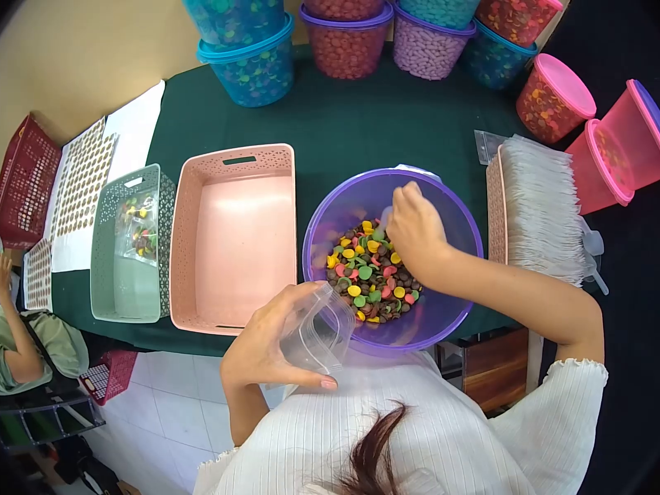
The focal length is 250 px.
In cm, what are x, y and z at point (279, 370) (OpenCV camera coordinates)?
(-4.6, 11.2, 20.9)

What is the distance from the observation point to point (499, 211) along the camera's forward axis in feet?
1.310

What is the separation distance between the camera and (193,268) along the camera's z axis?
44.4 centimetres

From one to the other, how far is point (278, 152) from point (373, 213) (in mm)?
204

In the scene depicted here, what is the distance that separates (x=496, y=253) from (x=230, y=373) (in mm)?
467

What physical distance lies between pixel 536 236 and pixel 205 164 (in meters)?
0.634

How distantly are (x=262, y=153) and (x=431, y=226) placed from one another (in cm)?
33.4

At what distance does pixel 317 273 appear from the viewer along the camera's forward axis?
384 mm

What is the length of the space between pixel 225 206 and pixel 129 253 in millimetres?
267

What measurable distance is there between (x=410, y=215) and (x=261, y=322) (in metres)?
0.181

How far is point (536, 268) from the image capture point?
12.90 inches

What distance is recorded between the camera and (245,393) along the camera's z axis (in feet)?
0.749

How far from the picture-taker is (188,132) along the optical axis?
51.5 cm

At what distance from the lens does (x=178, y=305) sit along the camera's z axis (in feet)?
1.247

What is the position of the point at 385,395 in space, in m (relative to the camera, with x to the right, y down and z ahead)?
(0.057, 0.152, 0.223)

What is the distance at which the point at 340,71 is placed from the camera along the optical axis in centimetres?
49.8

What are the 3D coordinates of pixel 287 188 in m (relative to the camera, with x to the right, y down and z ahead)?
(-0.082, -0.113, 0.471)

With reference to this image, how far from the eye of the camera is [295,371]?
20.8cm
